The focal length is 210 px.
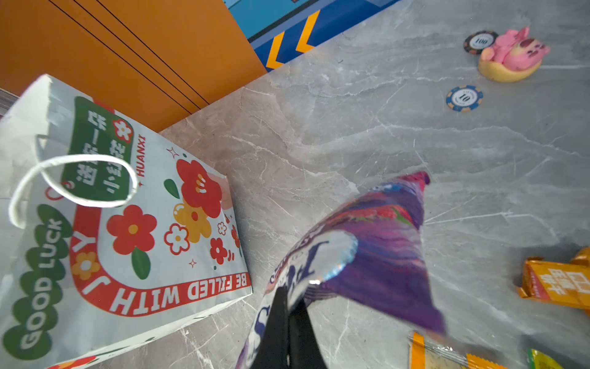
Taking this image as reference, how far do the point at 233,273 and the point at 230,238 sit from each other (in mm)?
50

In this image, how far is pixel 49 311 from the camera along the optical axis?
13.2 centimetres

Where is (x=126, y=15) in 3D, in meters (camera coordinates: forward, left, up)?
(0.410, 0.321, 0.304)

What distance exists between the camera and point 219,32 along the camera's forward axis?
1.478 feet

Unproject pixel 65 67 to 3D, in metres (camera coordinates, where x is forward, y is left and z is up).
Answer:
(0.485, 0.522, 0.244)

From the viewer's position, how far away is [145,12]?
0.409m

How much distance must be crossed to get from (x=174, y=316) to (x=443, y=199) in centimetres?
33.1

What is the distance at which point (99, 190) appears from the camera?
7.26 inches

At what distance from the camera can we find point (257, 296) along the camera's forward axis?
328 millimetres

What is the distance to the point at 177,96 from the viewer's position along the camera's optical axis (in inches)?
22.96

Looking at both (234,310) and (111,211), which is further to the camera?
(234,310)

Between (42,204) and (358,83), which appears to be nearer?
(42,204)

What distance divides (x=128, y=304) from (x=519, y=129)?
452 mm

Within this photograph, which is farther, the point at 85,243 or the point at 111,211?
the point at 111,211

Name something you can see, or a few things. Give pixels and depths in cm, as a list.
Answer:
- pink toy (511, 54): 25.8 cm
- bag (127, 224): 19.9 cm

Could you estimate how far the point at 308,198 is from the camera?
347mm

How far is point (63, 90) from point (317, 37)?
45.9cm

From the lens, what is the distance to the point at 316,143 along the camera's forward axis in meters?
0.380
